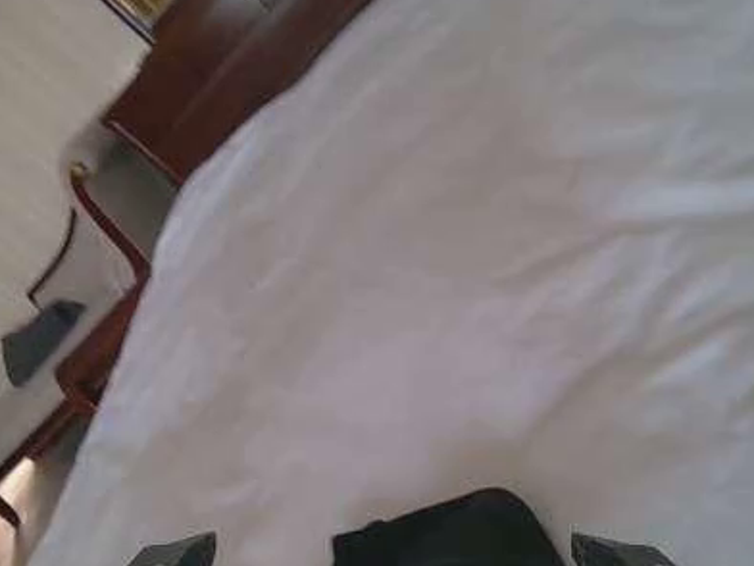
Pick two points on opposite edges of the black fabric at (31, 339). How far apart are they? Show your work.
Real span ≈ 42.4 cm
Edges: (6, 368), (66, 301)
Apparent span = √((66 − 6)² + (368 − 301)²) = 90 px
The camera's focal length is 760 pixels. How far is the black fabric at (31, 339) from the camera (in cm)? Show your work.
Depth = focal length × real span / apparent span = 760 × 42.4 / 90 = 358.0 cm
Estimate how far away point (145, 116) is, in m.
2.79
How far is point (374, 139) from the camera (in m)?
0.73
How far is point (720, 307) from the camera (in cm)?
29.6
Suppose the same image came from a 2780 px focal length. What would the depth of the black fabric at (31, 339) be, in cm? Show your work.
Depth = focal length × real span / apparent span = 2780 × 42.4 / 90 = 1309.7 cm
